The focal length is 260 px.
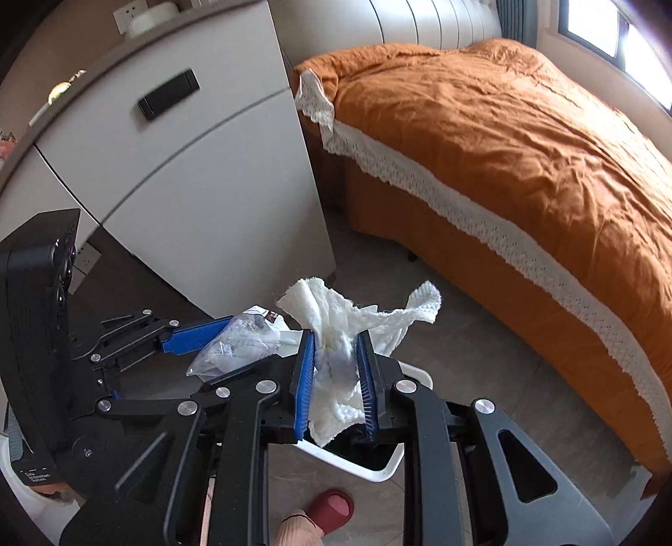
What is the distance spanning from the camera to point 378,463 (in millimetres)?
344

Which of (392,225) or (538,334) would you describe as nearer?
(538,334)

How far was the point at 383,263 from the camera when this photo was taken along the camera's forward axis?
0.843 metres

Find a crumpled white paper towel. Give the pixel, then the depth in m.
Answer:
(349, 332), 0.119 m

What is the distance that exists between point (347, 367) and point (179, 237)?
33.9 centimetres

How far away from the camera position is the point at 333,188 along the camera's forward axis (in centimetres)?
72.2

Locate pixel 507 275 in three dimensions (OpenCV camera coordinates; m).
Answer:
(0.353, 0.000, 0.443)

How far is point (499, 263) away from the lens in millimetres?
444

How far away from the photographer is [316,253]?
2.081 feet

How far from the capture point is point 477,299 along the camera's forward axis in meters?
0.595

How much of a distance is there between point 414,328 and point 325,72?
2.339 ft

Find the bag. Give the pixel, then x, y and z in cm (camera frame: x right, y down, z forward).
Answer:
[235, 349], at (-5.7, 4.2, 13.5)

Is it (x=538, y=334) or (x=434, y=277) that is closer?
(x=538, y=334)

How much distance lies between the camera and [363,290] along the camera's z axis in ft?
2.647

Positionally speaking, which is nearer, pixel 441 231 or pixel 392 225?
pixel 441 231

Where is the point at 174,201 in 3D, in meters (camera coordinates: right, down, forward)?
(-0.220, -0.101, 0.291)

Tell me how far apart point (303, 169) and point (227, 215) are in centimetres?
16.0

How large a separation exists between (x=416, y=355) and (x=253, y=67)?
74.5 centimetres

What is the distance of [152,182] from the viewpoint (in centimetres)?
25.0
